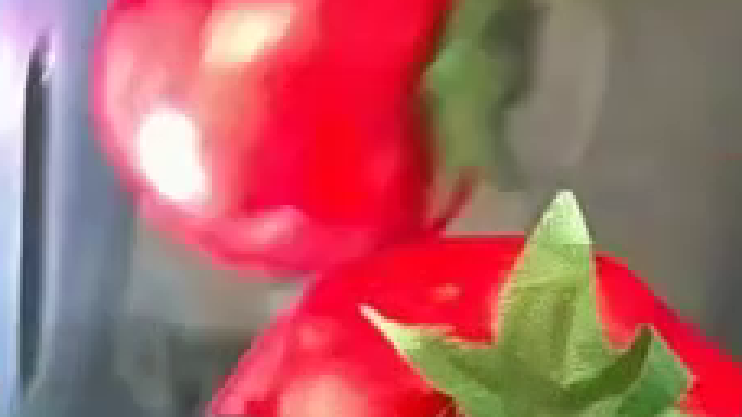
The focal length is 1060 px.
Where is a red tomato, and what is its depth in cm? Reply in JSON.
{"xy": [274, 17], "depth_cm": 15.6}
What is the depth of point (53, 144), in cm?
22.1
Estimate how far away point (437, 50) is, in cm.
17.0
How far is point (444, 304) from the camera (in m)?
0.103
